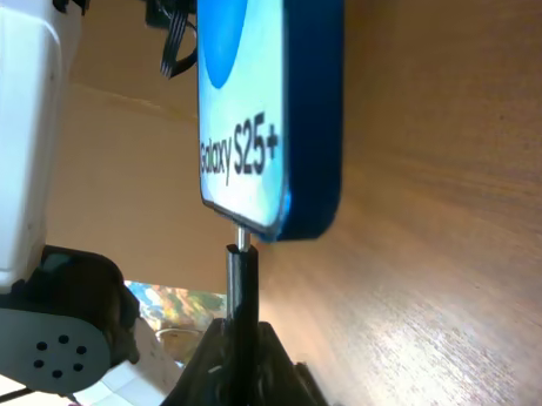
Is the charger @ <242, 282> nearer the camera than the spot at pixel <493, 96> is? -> Yep
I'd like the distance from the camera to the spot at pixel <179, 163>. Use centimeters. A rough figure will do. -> 81
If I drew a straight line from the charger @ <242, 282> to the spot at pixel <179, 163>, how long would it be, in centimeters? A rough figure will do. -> 76
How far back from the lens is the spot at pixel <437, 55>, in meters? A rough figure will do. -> 0.43
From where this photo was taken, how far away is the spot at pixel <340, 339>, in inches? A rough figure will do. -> 20
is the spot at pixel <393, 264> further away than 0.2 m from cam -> Yep
